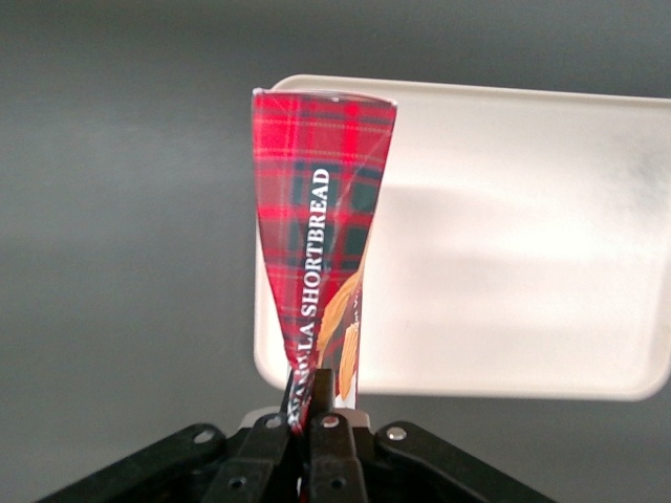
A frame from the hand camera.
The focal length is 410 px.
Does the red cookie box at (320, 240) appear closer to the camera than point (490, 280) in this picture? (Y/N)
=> Y
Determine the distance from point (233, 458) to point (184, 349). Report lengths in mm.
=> 295 millimeters
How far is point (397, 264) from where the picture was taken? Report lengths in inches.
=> 13.9 inches
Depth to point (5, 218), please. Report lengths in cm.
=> 34.2 centimeters
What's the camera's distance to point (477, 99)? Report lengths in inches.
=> 13.2 inches
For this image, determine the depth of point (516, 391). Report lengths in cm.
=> 37.7 centimeters
